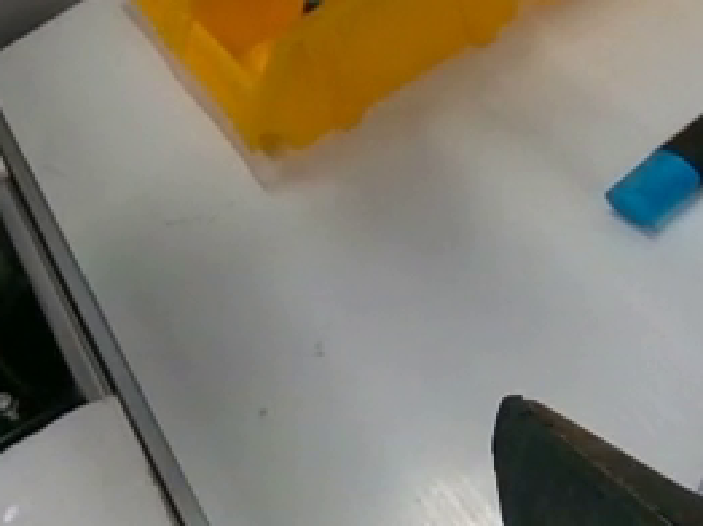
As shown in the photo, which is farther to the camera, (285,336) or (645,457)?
(285,336)

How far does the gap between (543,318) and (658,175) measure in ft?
0.275

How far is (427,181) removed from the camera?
1.792 feet

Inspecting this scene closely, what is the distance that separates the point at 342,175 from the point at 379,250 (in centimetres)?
6.0

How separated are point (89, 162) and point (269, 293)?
17.6 cm

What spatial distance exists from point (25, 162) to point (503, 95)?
29.8cm

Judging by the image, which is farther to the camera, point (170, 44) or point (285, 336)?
point (170, 44)

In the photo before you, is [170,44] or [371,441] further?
[170,44]

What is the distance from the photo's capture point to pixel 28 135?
0.668 m

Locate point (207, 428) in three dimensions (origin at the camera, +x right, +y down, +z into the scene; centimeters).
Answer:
(-6.7, 7.7, 48.4)

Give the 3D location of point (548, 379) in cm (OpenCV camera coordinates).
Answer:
(8.2, 4.9, 45.5)

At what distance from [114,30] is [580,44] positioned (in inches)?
12.55

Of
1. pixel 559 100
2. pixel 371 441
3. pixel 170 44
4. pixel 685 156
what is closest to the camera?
pixel 371 441

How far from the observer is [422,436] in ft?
1.486

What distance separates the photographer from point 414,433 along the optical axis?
17.91 inches

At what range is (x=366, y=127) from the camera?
23.03 inches

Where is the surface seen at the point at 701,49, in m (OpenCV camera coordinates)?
(0.174, -0.107, 0.555)

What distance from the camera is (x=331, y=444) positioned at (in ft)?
1.514

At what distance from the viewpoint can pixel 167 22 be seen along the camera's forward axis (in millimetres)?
640

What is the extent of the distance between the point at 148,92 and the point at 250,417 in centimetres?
26.6

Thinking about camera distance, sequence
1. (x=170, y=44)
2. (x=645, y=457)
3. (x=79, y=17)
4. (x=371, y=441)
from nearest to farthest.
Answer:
(x=645, y=457) < (x=371, y=441) < (x=170, y=44) < (x=79, y=17)

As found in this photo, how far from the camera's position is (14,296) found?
55.7cm

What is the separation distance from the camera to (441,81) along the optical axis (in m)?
0.591
